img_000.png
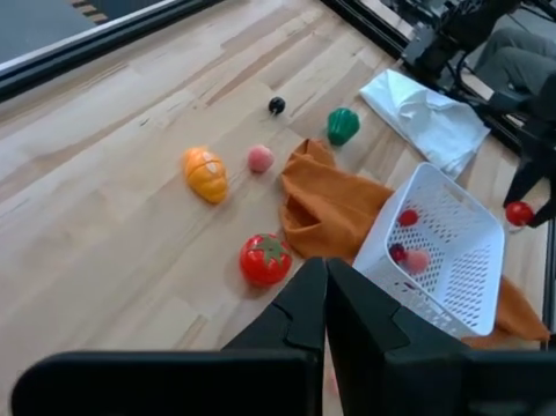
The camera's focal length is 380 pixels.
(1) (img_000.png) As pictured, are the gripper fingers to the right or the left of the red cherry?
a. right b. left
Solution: b
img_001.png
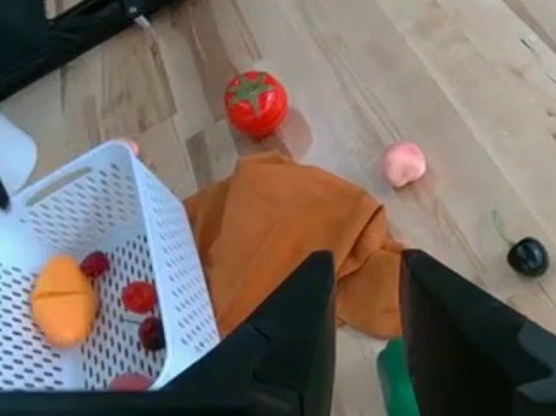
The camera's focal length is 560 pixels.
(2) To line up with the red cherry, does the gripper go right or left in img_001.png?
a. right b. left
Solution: b
